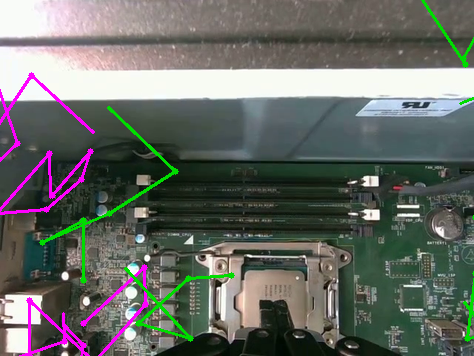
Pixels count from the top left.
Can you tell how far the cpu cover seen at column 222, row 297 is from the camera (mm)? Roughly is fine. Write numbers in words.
One hundred eighty-nine millimetres

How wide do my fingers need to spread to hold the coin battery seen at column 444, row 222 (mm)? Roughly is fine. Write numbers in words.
Twenty-two millimetres

